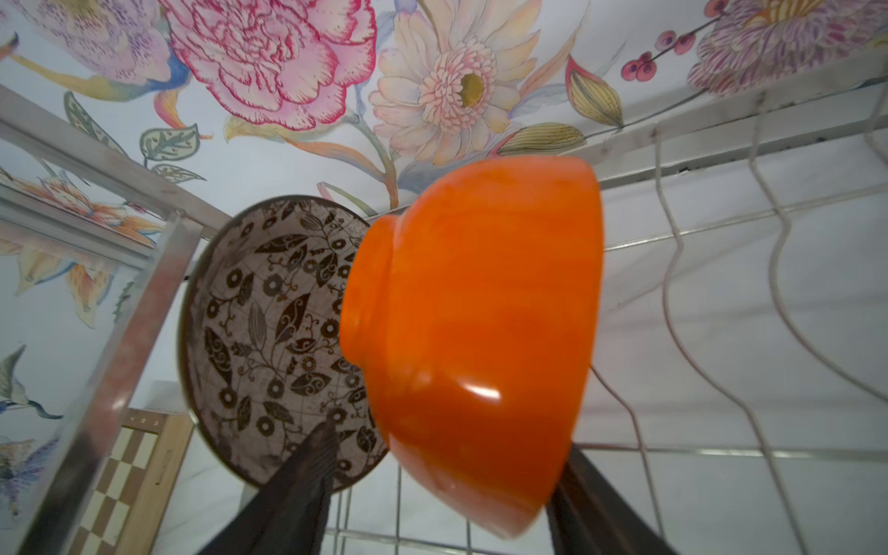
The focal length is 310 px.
If arms enter from the left and right edges of the photo and the nearer arm always does the grasp, should the right arm take the chessboard at column 121, row 519?
A) yes
B) no
B
Would lifting the dark patterned bowl at column 266, row 373 straight up in the picture leave it on the right side of the image?
A) yes
B) no
B
